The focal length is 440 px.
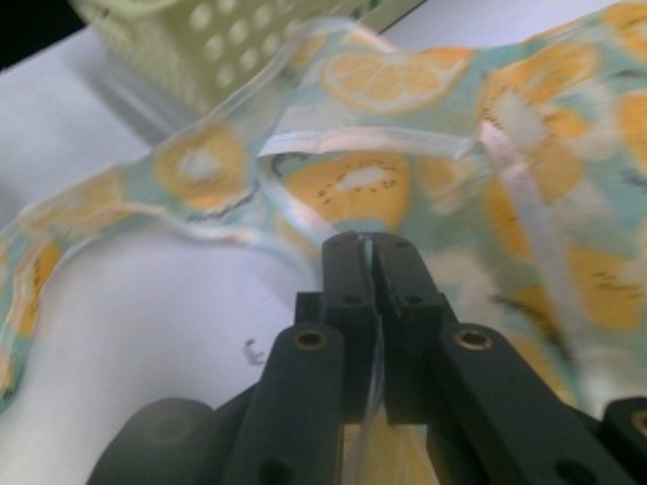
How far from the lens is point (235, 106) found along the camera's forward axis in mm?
217

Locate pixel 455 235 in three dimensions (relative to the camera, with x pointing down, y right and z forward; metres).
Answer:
(-0.003, 0.051, 0.170)

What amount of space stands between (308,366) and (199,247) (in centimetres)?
15.4

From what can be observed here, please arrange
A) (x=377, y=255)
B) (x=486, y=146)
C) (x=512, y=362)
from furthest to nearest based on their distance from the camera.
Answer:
(x=486, y=146) → (x=377, y=255) → (x=512, y=362)

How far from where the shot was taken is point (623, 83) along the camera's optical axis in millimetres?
199

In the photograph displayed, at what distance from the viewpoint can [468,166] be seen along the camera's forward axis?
0.585 ft

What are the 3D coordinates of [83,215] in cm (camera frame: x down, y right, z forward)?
(-1.3, -11.7, 21.4)

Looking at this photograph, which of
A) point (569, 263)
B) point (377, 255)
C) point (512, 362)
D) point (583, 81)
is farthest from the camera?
point (583, 81)

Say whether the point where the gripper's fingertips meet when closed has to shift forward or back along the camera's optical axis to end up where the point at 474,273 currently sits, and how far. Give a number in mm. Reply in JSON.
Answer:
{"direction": "forward", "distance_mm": 48}

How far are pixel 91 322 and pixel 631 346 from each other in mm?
203

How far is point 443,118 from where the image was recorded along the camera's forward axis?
182 mm

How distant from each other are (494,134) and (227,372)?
5.71 inches

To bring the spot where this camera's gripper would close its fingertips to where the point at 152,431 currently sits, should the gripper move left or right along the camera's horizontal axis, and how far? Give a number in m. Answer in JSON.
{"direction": "left", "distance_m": 0.030}

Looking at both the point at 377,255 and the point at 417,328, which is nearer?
the point at 417,328

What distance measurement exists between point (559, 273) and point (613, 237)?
0.03 meters

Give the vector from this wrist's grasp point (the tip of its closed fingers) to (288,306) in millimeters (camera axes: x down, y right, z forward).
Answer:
(19, -23, 64)

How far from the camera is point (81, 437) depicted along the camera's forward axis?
16.4 cm

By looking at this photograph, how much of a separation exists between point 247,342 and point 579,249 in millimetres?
126

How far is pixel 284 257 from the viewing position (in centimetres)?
19.0

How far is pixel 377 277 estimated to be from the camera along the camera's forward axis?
9.3 cm

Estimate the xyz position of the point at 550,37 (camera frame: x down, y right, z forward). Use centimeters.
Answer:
(-10.7, 11.8, 22.7)

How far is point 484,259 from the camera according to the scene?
0.16 meters

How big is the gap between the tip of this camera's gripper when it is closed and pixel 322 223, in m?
0.07

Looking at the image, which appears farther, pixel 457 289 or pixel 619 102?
pixel 619 102

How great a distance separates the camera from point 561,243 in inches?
6.12

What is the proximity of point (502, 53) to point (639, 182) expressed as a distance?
0.10 meters

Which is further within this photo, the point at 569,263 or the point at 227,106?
the point at 227,106
